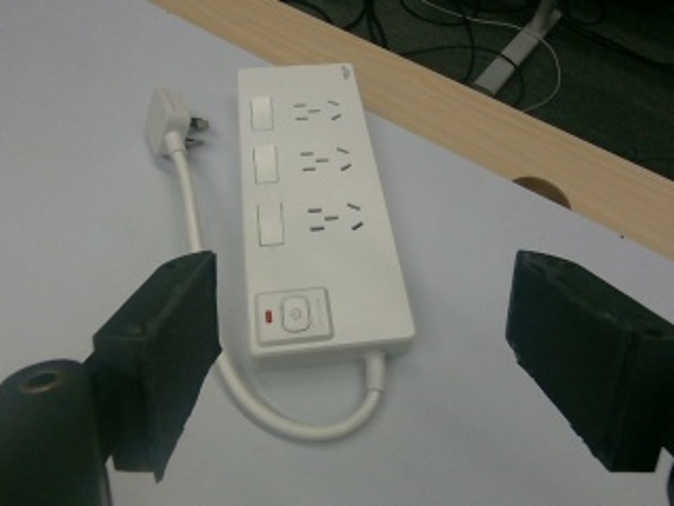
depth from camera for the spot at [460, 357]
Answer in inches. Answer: I'd say 10.0 in.
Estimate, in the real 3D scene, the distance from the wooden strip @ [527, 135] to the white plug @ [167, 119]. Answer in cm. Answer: Just about 27.4 cm.
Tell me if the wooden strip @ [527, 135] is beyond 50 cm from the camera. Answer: No.
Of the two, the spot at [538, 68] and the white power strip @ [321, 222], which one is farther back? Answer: Farther: the spot at [538, 68]
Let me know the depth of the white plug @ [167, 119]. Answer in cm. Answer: That's 28.2 cm.
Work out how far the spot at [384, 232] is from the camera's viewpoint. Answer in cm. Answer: Depth: 26.2 cm.
